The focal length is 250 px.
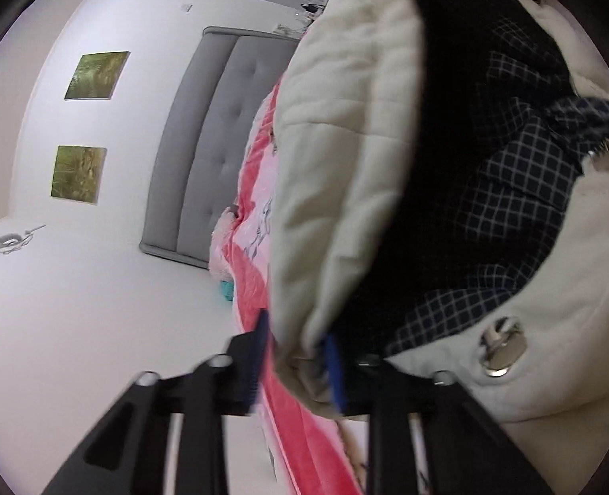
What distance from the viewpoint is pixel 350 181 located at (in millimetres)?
80

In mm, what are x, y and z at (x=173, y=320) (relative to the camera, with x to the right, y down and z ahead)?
(-536, 295, 866)

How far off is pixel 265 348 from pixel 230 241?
3.174 feet

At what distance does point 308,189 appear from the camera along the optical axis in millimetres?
82

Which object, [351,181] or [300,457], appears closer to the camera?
[351,181]

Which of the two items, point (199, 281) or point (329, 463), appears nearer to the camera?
point (329, 463)

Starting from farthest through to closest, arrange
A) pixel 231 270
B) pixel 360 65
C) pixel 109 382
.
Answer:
1. pixel 231 270
2. pixel 109 382
3. pixel 360 65

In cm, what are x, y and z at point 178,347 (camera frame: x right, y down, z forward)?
(-44.5, 34.9, 73.0)

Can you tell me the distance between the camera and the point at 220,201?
1.327m

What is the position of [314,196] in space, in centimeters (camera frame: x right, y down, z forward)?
(0.3, -1.7, 8.2)

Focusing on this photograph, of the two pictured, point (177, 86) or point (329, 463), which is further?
point (177, 86)

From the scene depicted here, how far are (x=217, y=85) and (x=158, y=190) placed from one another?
0.743 metres

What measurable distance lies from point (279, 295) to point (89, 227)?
1.938 meters

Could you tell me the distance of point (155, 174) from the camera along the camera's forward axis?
4.180ft

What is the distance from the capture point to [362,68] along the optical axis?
7.1 cm

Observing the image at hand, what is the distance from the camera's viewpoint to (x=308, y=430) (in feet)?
0.628

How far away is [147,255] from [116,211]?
424 millimetres

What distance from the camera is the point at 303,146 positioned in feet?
0.266

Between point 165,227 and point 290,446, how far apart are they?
147.5 cm

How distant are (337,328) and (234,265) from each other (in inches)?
32.47

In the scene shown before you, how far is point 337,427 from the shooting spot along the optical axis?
0.170 metres

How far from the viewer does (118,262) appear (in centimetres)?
111.2

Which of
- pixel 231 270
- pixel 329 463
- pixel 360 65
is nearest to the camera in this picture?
pixel 360 65
